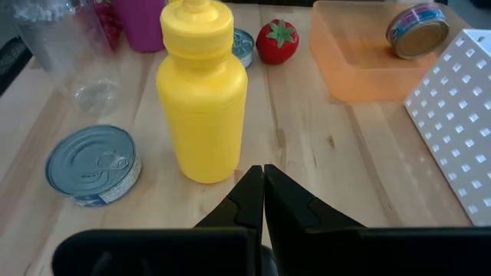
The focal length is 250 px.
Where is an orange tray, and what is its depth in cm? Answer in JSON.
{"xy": [369, 76], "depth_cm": 33.2}
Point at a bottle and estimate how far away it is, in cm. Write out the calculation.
Pixel: (202, 76)
Edges: (158, 91), (245, 91)
Apparent size = 245 - 158 = 87 px
True size ≈ 6.7 cm
Depth = focal length × true size / apparent size = 250 × 6.7 / 87 = 19.3 cm
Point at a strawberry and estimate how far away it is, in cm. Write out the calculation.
Pixel: (278, 38)
Edges: (258, 54), (295, 29)
Apparent size = √((295 - 258)² + (54 - 29)²) = 45 px
True size ≈ 6.6 cm
Depth = focal length × true size / apparent size = 250 × 6.6 / 45 = 36.7 cm
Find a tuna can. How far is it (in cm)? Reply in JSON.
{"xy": [416, 33], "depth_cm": 40.8}
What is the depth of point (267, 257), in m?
0.202
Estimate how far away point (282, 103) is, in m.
0.366
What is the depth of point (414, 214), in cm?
27.4
